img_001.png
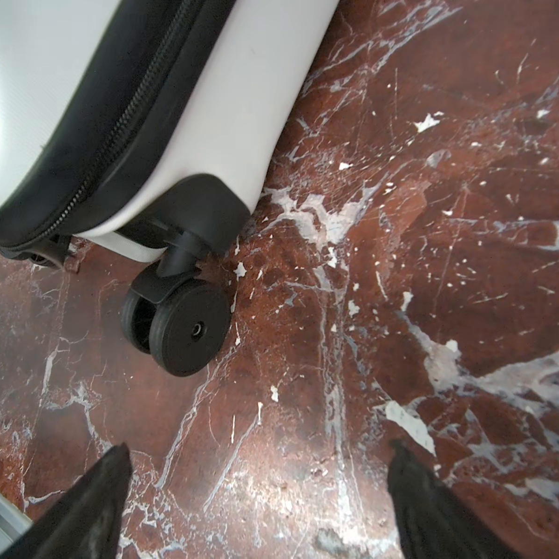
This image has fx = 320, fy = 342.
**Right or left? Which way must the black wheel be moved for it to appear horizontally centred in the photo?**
right

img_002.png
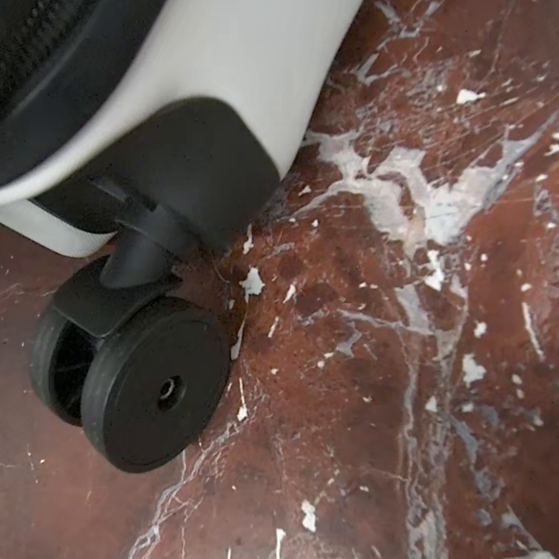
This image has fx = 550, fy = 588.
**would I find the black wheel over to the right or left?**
left

